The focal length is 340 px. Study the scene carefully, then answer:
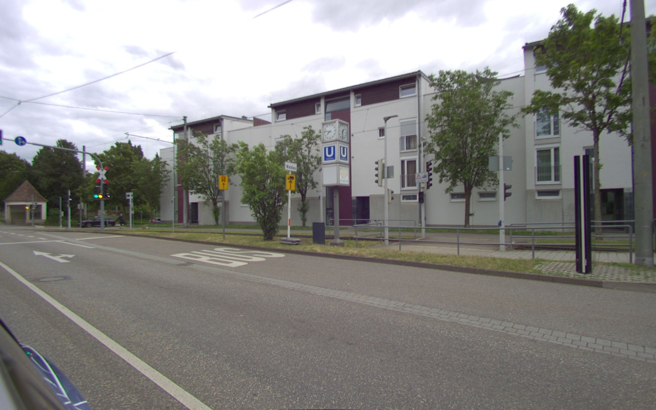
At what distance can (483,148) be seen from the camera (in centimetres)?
1860

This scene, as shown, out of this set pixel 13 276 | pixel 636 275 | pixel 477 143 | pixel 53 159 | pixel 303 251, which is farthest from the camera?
pixel 53 159

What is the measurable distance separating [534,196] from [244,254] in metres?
17.8

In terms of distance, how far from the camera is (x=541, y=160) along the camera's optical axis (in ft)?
68.3

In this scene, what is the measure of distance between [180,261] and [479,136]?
16223 mm

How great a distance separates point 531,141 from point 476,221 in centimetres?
576

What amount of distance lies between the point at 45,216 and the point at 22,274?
52156 mm

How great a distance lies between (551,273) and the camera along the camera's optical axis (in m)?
6.86

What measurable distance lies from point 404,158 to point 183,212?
25879mm

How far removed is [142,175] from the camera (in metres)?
40.5

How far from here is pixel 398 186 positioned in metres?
25.2

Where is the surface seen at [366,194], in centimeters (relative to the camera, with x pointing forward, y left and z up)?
(2646, -340, 69)

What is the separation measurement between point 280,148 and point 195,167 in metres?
9.02

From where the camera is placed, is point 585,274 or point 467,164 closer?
point 585,274

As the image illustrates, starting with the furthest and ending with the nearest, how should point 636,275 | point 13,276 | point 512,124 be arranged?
point 512,124 > point 13,276 > point 636,275

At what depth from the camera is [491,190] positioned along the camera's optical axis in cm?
2235

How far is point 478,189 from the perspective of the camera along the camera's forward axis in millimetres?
22747

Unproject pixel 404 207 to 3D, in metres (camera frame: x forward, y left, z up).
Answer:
(24.84, -5.94, -0.23)

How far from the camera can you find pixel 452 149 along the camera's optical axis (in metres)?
19.6

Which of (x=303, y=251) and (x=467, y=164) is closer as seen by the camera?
(x=303, y=251)

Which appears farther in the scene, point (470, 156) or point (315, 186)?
point (315, 186)

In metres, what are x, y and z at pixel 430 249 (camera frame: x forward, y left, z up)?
(12.45, -3.92, -1.62)

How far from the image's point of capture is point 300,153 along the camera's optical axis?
2987 cm
